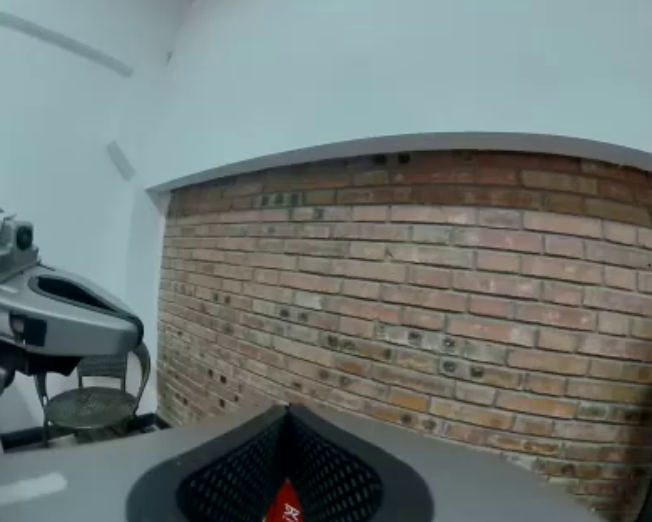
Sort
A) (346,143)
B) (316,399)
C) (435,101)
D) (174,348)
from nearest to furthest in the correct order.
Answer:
(435,101)
(346,143)
(316,399)
(174,348)

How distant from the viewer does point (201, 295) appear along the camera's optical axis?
1075mm

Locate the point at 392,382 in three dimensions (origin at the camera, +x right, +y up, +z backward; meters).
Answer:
(0.203, -0.354, -0.696)

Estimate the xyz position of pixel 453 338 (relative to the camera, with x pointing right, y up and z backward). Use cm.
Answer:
(35.4, -20.5, -64.5)

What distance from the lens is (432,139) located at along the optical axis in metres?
0.615

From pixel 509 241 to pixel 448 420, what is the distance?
1.688 feet

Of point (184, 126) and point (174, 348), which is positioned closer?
point (184, 126)

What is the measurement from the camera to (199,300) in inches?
42.43

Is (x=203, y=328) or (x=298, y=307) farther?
(x=203, y=328)

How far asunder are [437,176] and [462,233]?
0.180m

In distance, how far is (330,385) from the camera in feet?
2.537

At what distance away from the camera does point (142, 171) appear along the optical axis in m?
1.163

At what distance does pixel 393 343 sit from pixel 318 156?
2.043ft

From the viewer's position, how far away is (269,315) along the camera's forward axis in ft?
2.957

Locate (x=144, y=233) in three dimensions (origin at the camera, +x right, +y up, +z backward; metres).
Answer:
(-0.989, 0.170, -1.176)

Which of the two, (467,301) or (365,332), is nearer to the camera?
(467,301)

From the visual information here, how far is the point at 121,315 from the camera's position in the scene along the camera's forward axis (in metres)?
0.140

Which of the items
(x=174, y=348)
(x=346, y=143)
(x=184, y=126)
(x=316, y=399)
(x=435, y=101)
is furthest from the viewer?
(x=174, y=348)

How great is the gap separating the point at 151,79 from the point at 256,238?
1.292 m

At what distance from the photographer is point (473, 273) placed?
64.5cm

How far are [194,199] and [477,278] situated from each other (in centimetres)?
124.4

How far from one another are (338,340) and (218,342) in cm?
56.7

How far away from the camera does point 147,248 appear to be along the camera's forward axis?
119.4cm
